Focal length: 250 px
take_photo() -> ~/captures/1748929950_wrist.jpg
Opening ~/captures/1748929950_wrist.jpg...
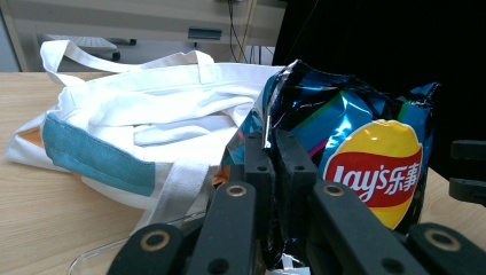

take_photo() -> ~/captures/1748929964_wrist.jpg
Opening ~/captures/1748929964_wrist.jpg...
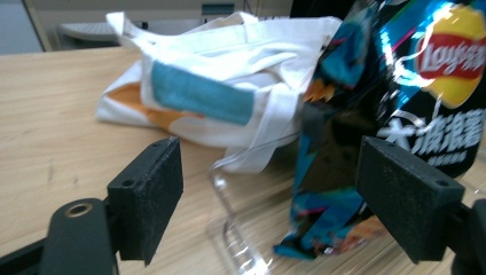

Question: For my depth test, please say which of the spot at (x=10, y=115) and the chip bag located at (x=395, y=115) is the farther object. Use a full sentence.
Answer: Between the spot at (x=10, y=115) and the chip bag located at (x=395, y=115), the greater distance from the camera belongs to the spot at (x=10, y=115).

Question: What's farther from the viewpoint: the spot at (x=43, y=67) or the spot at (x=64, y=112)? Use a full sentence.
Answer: For the spot at (x=43, y=67) versus the spot at (x=64, y=112), the deeper object is the spot at (x=43, y=67).

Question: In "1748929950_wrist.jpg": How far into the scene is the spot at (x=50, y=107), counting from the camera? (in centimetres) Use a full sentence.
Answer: Seen from the camera, the spot at (x=50, y=107) lies at a depth of 35.0 centimetres.

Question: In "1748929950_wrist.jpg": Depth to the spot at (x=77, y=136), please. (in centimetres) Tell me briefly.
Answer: The spot at (x=77, y=136) sits 17.5 centimetres from the camera.

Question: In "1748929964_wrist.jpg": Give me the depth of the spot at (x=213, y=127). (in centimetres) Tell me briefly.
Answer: The camera depth at the spot at (x=213, y=127) is 24.6 centimetres.

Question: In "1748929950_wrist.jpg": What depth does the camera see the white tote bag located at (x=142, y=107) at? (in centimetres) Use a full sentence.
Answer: The white tote bag located at (x=142, y=107) has a depth from the camera of 33.7 centimetres.

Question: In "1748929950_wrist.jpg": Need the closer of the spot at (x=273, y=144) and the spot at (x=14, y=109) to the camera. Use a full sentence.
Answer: Between the spot at (x=273, y=144) and the spot at (x=14, y=109), the one closer to the camera is the spot at (x=273, y=144).

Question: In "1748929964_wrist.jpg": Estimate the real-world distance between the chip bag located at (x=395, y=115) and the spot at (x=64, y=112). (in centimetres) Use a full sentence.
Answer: The actual distance between the chip bag located at (x=395, y=115) and the spot at (x=64, y=112) is close to 35.3 centimetres.

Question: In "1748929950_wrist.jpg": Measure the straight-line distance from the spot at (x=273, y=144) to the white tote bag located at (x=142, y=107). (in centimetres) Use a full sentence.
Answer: The straight-line distance between the spot at (x=273, y=144) and the white tote bag located at (x=142, y=107) is 28.2 centimetres.

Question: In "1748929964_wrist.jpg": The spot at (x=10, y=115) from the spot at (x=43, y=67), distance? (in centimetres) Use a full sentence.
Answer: distance from the spot at (x=10, y=115) to the spot at (x=43, y=67) is roughly 11.9 centimetres

